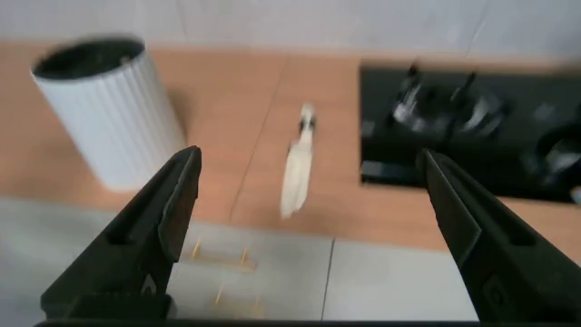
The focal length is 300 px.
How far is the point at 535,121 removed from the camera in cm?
59.7

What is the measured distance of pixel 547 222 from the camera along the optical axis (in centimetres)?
44.5

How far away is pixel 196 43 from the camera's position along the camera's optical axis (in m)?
0.899

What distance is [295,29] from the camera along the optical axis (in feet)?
2.878

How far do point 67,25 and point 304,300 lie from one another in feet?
3.728

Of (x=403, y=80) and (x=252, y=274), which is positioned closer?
(x=252, y=274)

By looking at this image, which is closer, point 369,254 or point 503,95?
point 369,254

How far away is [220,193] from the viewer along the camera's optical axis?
19.51 inches

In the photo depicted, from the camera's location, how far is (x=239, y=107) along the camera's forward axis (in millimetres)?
659

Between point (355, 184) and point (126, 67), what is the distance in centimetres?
38.1

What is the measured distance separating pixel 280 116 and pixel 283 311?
38.6 centimetres

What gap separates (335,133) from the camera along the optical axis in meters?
0.590

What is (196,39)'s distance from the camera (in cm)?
93.4

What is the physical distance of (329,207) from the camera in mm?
475

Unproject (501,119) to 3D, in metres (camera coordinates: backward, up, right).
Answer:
(-0.602, 0.089, 0.438)

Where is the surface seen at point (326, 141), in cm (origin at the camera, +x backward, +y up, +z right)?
(-57.5, 4.1, 7.3)

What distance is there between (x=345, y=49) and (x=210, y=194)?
594 millimetres

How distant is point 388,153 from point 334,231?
0.639 feet

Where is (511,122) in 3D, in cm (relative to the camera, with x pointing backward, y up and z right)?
(-59.8, 8.2, 45.5)

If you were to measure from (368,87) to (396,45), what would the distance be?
0.883 feet

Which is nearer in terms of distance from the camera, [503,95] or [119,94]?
[119,94]
